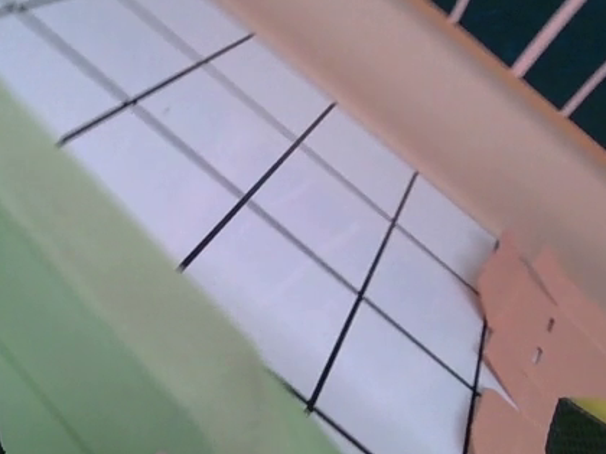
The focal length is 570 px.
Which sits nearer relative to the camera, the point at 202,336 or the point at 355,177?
the point at 202,336

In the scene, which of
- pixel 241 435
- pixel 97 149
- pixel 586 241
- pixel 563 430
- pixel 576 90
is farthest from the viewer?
pixel 586 241

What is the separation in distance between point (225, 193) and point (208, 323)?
218 millimetres

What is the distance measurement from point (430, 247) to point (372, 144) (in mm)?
114

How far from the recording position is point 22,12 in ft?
1.193

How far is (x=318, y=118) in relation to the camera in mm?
500

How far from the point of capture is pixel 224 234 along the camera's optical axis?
344 millimetres

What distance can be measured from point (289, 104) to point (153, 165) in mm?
174

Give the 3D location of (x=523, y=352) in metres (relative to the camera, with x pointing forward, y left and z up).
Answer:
(0.447, -0.167, -0.095)

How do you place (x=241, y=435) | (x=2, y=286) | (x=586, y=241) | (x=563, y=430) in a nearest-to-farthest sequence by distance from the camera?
(x=563, y=430) → (x=241, y=435) → (x=2, y=286) → (x=586, y=241)

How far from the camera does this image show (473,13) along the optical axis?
0.497 m

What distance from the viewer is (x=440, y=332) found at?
408 millimetres

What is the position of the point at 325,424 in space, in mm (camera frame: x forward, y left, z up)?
(301, -11, -103)

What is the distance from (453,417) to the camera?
1.185 feet

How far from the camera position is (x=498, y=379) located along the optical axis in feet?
1.346

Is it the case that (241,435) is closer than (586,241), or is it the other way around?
(241,435)

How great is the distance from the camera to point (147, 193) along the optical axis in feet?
1.079

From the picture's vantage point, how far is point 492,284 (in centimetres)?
45.4

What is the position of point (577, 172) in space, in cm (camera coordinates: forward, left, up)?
(53.3, -24.8, 5.0)

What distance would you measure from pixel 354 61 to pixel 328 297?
0.277 m

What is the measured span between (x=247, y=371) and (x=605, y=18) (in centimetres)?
45.5

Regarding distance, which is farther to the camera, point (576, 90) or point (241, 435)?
point (576, 90)

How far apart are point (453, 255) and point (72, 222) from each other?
38.0 centimetres
